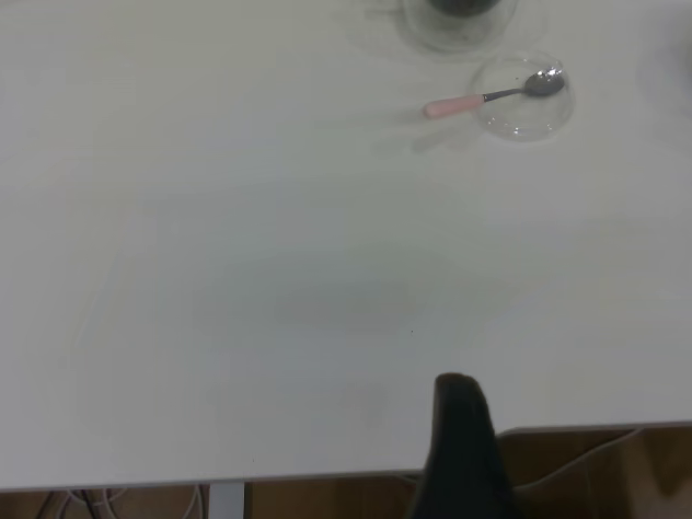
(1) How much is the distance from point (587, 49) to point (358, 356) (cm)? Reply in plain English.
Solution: They're about 35.1 cm apart.
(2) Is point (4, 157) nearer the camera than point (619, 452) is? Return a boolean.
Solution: true
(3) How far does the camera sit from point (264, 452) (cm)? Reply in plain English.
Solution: I'd estimate 45.5 cm.
